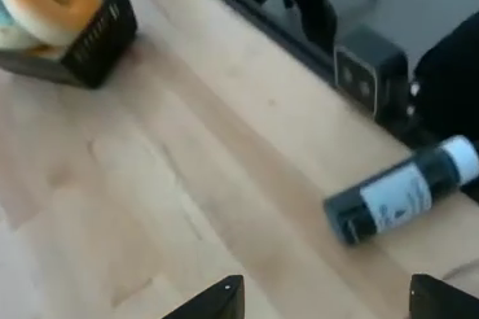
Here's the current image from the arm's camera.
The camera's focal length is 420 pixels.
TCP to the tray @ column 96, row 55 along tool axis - 30.9 cm
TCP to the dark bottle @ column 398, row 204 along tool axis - 13.5 cm
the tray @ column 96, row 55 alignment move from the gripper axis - left 18.8 cm, up 6.4 cm
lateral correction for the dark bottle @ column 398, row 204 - right
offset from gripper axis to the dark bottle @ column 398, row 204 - right 5.1 cm, down 2.1 cm
